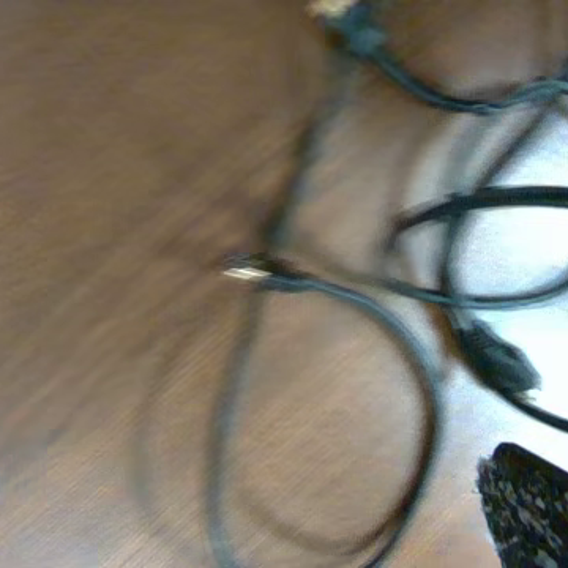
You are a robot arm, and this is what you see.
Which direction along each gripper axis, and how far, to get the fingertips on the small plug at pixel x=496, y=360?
12.4 centimetres right, 7.4 centimetres down, 14.3 centimetres forward
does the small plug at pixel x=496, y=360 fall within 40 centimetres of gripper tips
yep
